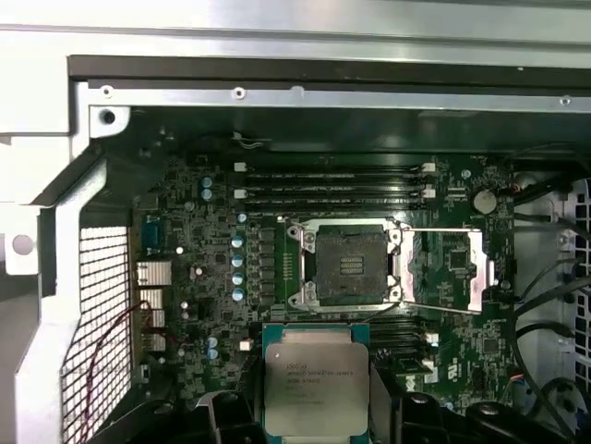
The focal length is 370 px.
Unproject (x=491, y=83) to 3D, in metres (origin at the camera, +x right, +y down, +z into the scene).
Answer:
(0.081, -0.059, 0.149)

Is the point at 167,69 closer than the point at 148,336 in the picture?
Yes

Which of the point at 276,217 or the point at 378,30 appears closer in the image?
the point at 276,217

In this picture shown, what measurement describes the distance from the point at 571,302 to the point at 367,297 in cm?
19.3

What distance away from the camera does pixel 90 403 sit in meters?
0.175

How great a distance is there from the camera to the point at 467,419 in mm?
105

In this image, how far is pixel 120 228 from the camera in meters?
0.239

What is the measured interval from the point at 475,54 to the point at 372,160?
142 millimetres

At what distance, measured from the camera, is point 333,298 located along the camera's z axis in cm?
29.8

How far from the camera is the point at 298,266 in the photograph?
29.5cm

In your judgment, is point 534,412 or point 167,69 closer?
point 167,69

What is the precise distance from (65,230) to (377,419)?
145mm

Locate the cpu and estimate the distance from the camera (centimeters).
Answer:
(316, 383), 15.0 centimeters

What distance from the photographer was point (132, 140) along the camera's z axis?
18.0cm

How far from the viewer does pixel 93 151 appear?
14.5 cm

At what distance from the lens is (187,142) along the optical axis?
0.249 meters

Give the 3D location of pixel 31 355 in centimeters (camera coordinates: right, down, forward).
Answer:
(-10.1, 5.0, 14.0)

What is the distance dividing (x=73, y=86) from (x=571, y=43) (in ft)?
1.318
